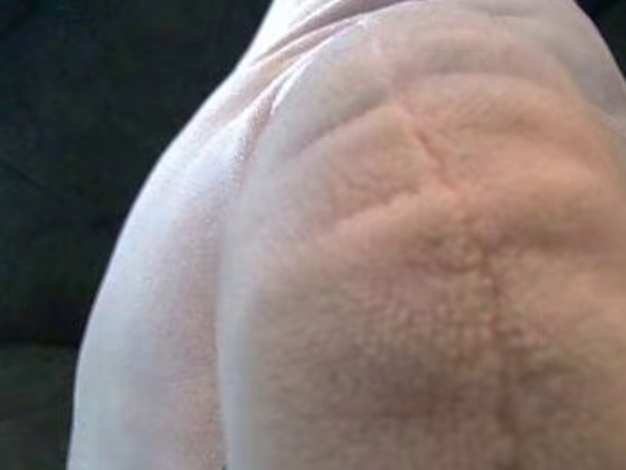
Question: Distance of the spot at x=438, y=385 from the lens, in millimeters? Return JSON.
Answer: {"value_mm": 60}

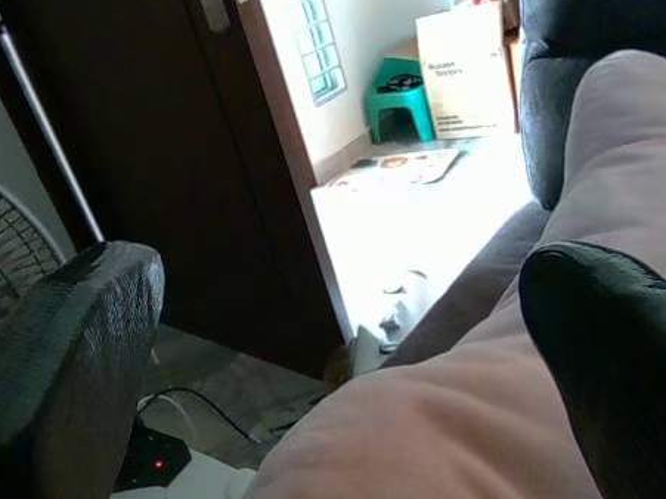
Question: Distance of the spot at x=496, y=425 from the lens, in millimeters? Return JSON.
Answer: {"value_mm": 160}

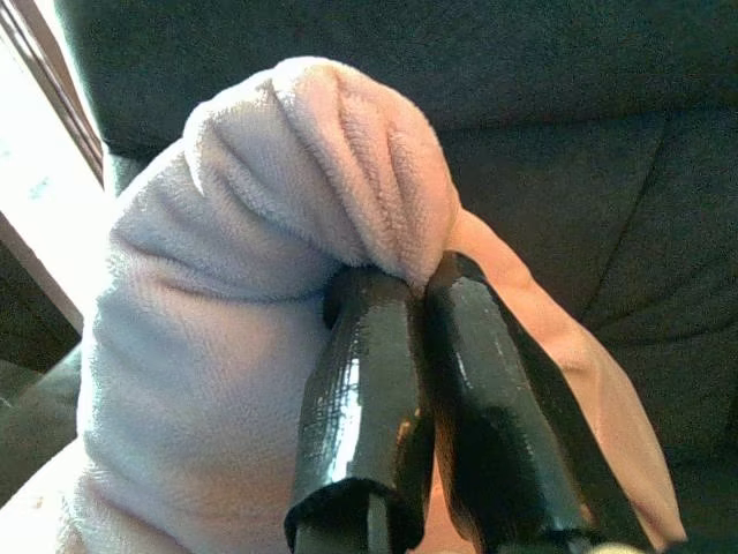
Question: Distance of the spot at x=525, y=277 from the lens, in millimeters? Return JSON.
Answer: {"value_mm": 135}

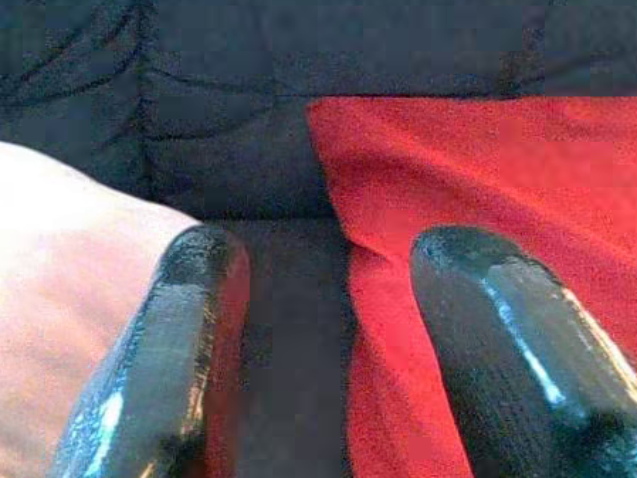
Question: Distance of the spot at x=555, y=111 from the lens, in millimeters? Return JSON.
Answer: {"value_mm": 490}

